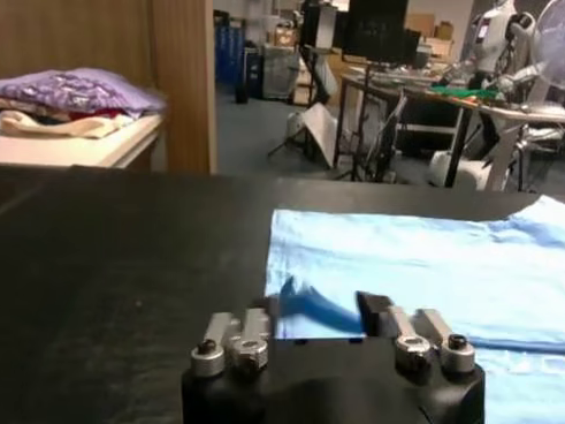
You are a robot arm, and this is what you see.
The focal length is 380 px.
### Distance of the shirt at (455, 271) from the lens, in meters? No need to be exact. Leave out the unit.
0.36

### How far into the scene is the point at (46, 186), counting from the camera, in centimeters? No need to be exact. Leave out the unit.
48

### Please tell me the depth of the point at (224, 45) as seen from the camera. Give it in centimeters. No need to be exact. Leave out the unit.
685

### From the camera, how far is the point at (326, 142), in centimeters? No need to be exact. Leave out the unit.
320

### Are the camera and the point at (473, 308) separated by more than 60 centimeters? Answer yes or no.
No

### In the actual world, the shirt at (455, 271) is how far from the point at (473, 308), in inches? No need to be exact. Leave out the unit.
2

